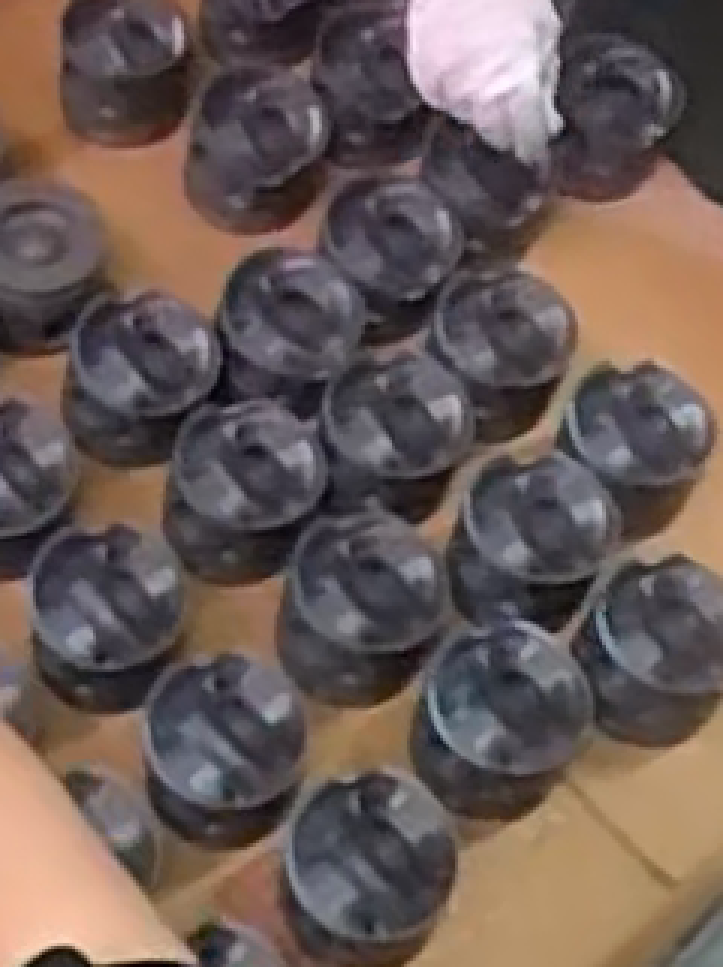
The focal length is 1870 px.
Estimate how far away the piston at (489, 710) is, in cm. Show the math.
Endpoints: (503, 619), (503, 823)
Physical size ≈ 11.7 cm
Size in the image = 823 - 619 = 204 px
Depth = focal length × physical size / size in the image = 1870 × 11.7 / 204 = 107.2 cm
